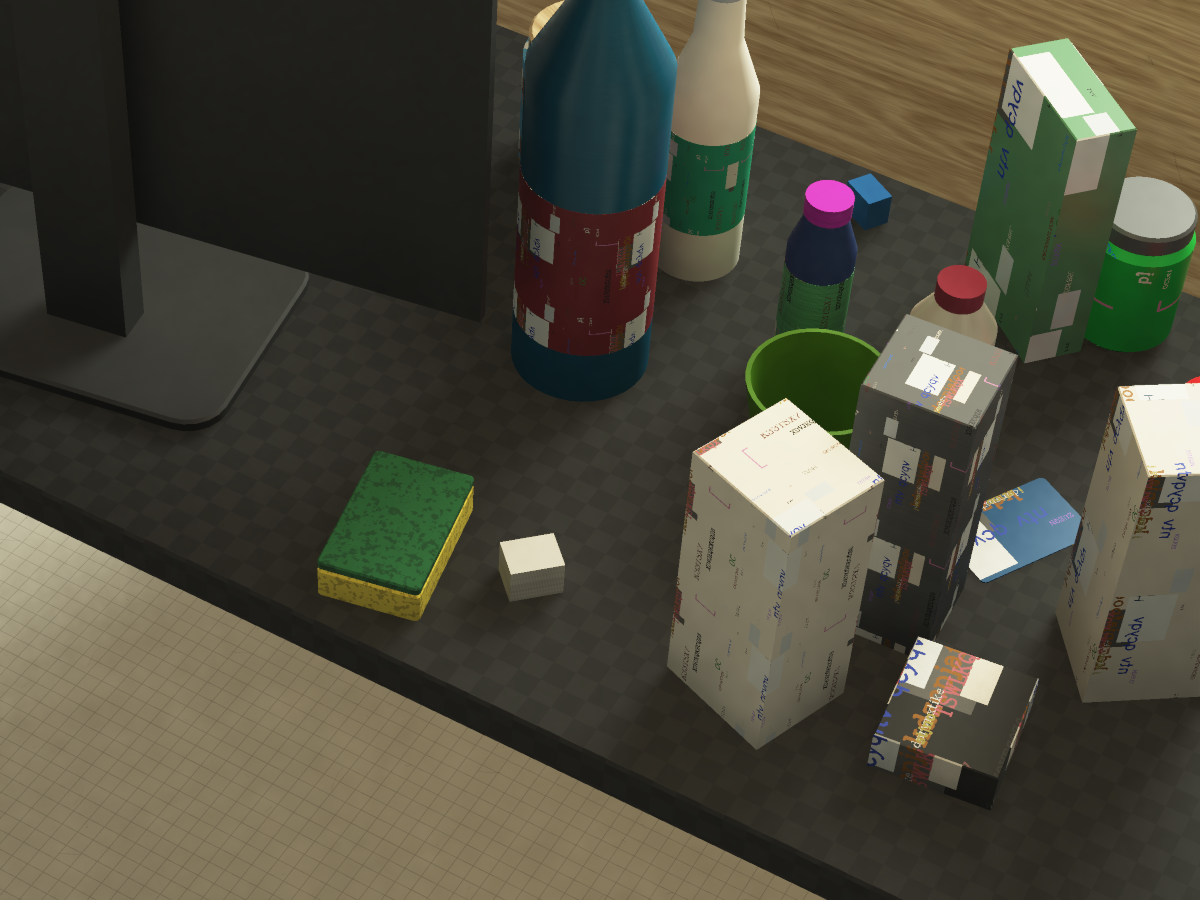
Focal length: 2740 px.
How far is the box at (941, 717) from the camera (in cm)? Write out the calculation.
True size ≈ 7.4 cm
Opposite edges: (889, 699), (1016, 745)
Size in pixels = √((1016 − 889)² + (745 − 699)²) = 135 px
Depth = focal length × true size / size in pixels = 2740 × 7.4 / 135 = 150.2 cm
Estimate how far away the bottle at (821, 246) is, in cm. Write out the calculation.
True size ≈ 9.7 cm
Opposite edges: (810, 327), (831, 180)
Size in pixels = √((831 − 810)² + (327 − 180)²) = 148 px
Depth = focal length × true size / size in pixels = 2740 × 9.7 / 148 = 179.6 cm
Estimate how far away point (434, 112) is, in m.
1.535
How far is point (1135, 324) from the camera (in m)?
1.749
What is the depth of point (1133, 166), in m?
2.157
